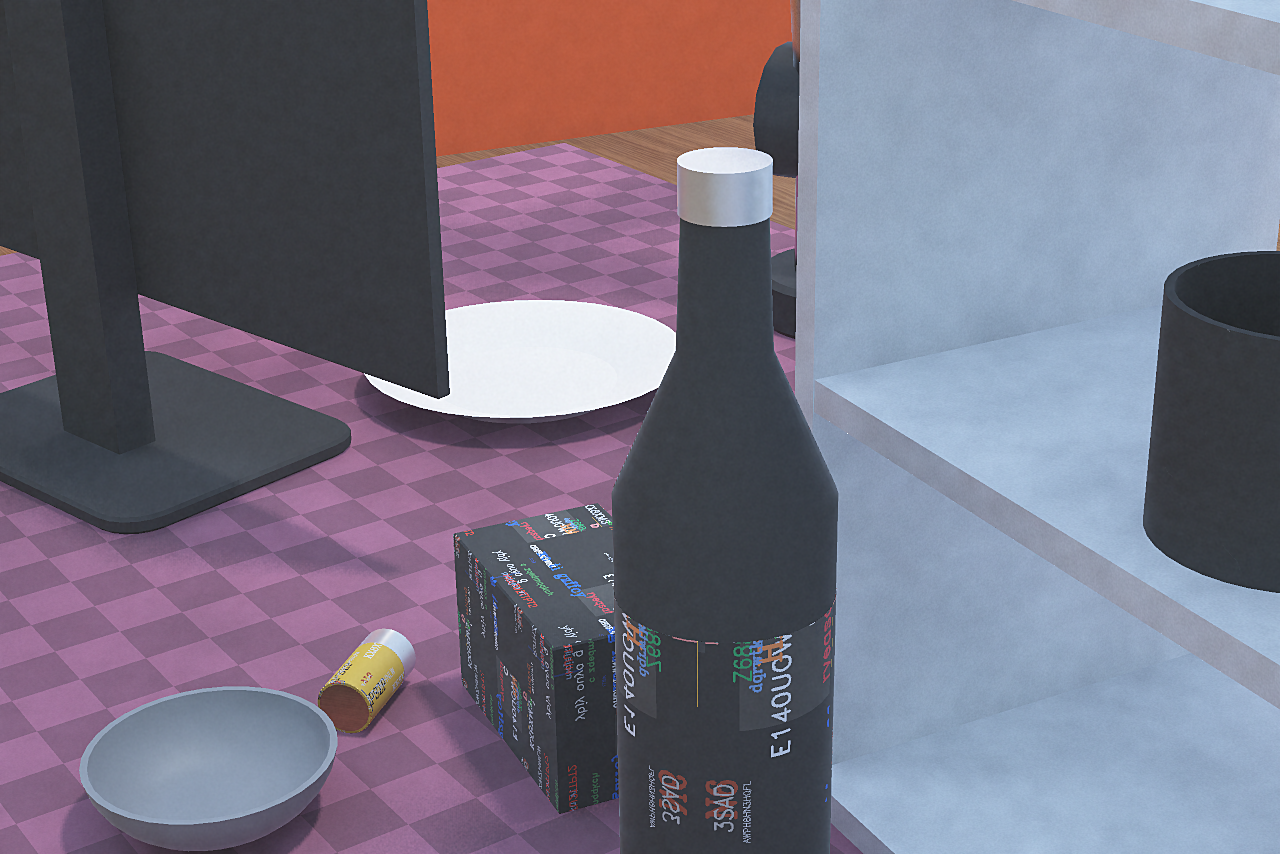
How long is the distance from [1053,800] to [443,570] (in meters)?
0.36

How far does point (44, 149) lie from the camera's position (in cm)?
110.3

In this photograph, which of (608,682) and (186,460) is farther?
(186,460)

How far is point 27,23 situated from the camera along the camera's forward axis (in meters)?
1.08

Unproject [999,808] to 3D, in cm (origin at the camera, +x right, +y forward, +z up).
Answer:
(14.4, 80.7, -15.2)

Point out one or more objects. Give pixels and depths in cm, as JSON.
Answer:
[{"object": "plate", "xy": [544, 360], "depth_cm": 129.1}, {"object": "bottle", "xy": [724, 559], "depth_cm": 64.4}]

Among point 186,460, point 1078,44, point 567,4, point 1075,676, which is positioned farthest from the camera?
point 567,4

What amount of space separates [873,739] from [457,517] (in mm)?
326

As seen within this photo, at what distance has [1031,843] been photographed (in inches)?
30.89

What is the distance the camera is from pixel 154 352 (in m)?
1.30

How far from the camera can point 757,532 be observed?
0.64m

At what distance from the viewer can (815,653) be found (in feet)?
2.21

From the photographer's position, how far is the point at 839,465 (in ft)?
2.57

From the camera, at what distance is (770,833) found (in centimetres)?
68.9

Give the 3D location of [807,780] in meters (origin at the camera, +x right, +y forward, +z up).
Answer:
(0.057, 0.691, -0.121)

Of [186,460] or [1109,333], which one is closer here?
[1109,333]

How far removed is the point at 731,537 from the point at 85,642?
44.7cm

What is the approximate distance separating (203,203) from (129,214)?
72mm
